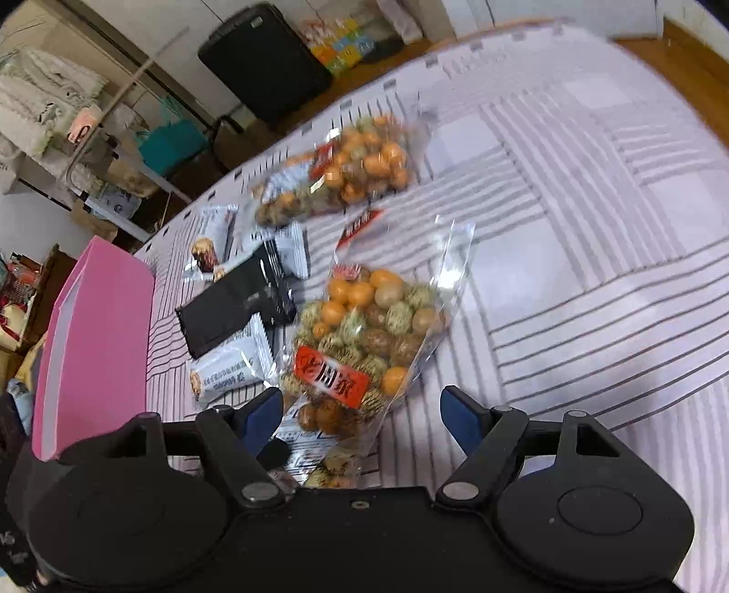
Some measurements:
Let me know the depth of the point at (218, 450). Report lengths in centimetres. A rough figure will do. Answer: Approximately 7 cm.
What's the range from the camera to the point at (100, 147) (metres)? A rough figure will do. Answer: Somewhere near 1.09 m.
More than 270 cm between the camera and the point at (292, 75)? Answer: Nope
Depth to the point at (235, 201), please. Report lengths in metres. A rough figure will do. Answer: It's about 0.36 m away.
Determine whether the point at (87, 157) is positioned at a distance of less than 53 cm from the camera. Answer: Nope
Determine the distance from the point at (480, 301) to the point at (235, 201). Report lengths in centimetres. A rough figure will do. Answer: That's roughly 30 cm.
